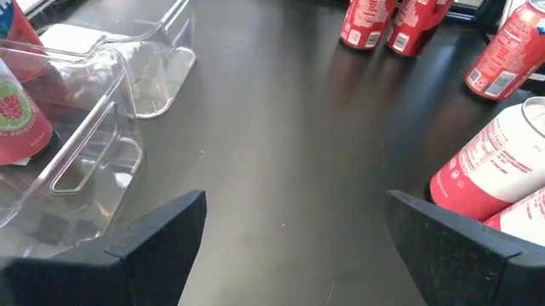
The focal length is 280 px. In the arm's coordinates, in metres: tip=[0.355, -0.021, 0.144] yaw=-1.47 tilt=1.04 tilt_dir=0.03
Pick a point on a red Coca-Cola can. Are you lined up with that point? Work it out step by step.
Red Coca-Cola can: pixel (364, 32)
Where the gripper would land if lowered straight down: (267, 294)
Gap right in the image ≈ 0.132 m
Gap up in the image ≈ 0.351 m
Image right, in the arm's axes = (cos(yaw), sin(yaw)) = (cos(-1.47), sin(-1.47)) = (0.101, -0.995)
Image up, in the arm's axes = (-sin(yaw), cos(yaw)) = (0.995, 0.101)
Move = gap right · image right + gap up · image up = 0.132 · (0.101, -0.995) + 0.351 · (0.995, 0.101) = (0.363, -0.096) m
Target = tip + move = (0.355, -0.021) + (0.363, -0.096) = (0.718, -0.117) m
Distance to move = √(0.363² + (-0.096)²) = 0.375 m
Lined up (within 0.02 m)? 0.375 ≥ 0.02, so no
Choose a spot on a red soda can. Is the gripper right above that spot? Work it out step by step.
Red soda can: pixel (421, 14)
Where the gripper would land if lowered straight down: (267, 294)
Gap right in the image ≈ 0.201 m
Gap up in the image ≈ 0.345 m
Image right, in the arm's axes = (cos(yaw), sin(yaw)) = (cos(-1.47), sin(-1.47)) = (0.101, -0.995)
Image up, in the arm's axes = (-sin(yaw), cos(yaw)) = (0.995, 0.101)
Move = gap right · image right + gap up · image up = 0.201 · (0.101, -0.995) + 0.345 · (0.995, 0.101) = (0.364, -0.165) m
Target = tip + move = (0.355, -0.021) + (0.364, -0.165) = (0.719, -0.186) m
Distance to move = √(0.364² + (-0.165)²) = 0.400 m
Lined up (within 0.02 m)? 0.400 ≥ 0.02, so no
